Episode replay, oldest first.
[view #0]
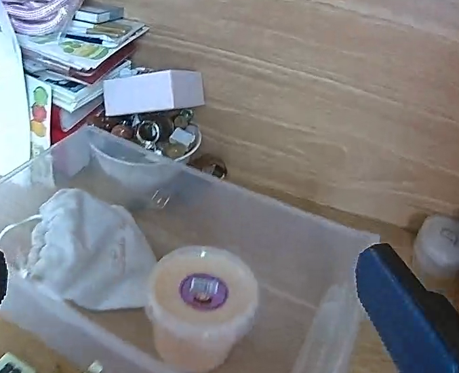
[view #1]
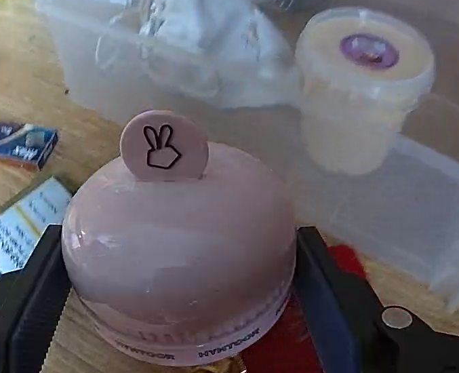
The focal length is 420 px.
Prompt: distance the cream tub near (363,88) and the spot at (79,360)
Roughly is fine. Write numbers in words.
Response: Sixteen centimetres

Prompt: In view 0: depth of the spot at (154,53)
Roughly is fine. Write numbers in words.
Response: Forty-one centimetres

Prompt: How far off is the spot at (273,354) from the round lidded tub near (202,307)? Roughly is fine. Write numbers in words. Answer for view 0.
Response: Nine centimetres

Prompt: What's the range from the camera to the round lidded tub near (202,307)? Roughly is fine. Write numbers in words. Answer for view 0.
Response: Twenty-three centimetres

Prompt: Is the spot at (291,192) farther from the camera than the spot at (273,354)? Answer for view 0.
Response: Yep

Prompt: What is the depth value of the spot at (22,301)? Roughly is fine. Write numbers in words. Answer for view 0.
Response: Twenty-three centimetres

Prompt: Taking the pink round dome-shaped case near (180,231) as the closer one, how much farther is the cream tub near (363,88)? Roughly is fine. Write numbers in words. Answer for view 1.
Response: Eight centimetres

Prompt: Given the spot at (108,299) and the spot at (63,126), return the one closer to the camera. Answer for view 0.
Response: The spot at (108,299)

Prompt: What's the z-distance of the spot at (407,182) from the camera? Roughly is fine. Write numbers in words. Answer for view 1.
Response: Fourteen centimetres

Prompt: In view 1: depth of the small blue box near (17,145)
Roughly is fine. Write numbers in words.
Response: Twenty-two centimetres

